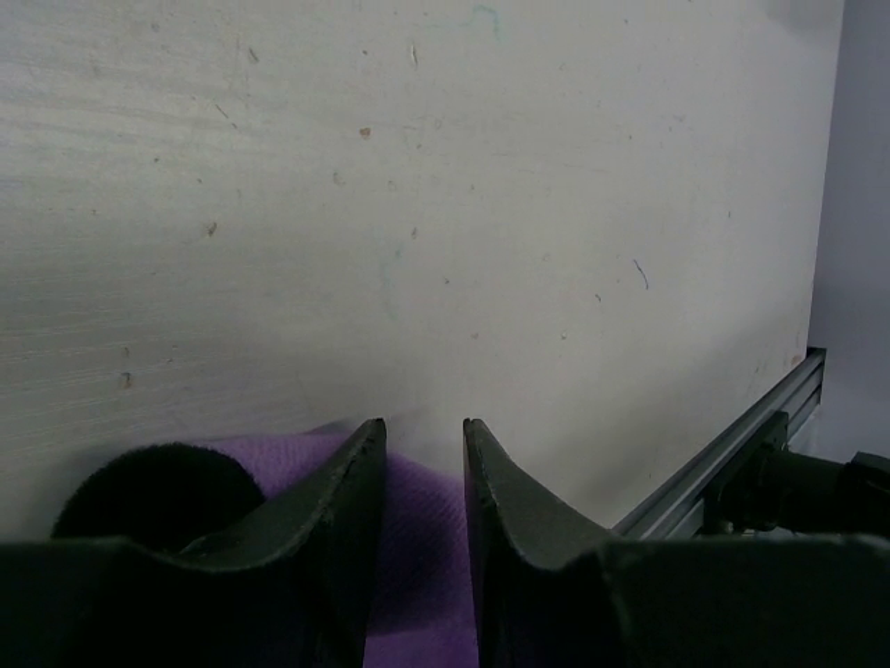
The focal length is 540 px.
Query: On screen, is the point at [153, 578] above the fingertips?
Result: no
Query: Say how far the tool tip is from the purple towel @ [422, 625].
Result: 0.061 m
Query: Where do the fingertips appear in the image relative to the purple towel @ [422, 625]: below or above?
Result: above
